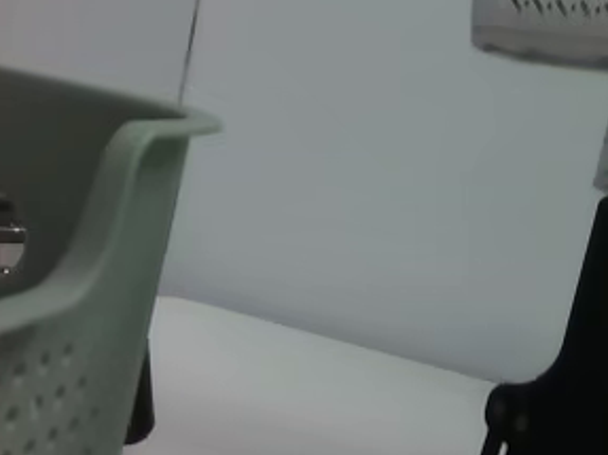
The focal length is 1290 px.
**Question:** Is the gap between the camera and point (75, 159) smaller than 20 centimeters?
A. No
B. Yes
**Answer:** A

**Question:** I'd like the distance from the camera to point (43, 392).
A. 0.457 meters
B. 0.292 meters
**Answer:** B

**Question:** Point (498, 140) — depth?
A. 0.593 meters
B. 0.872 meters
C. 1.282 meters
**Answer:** B

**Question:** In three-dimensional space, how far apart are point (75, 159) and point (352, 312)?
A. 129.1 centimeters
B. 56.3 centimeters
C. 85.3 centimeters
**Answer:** B

